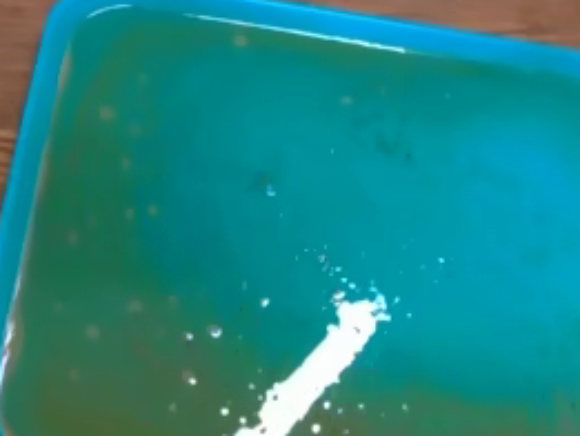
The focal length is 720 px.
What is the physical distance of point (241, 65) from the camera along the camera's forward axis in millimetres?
454

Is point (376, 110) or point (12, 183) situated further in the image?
point (376, 110)

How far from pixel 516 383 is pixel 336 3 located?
276 millimetres

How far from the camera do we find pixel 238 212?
1.351ft

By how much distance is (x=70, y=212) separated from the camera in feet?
1.284

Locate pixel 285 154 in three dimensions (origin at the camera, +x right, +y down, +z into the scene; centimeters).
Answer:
(-0.2, -3.8, 43.4)

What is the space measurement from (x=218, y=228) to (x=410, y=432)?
15.0 cm

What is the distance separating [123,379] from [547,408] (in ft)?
0.758

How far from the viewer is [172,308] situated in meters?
0.382

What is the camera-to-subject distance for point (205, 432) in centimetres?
35.8

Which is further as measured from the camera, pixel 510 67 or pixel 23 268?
pixel 510 67

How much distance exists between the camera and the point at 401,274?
41.6cm

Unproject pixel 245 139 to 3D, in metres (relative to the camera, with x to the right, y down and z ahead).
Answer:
(-0.026, -0.047, 0.432)

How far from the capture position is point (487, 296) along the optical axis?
42.1 cm

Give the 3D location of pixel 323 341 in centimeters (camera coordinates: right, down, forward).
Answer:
(1.8, 6.6, 39.0)

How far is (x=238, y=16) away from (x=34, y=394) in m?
0.259

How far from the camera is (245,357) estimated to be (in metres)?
0.378

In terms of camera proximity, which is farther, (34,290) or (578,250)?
(578,250)

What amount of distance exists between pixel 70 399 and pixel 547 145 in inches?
13.11

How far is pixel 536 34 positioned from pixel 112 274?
13.75 inches

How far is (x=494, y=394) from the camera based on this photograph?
39.7 cm
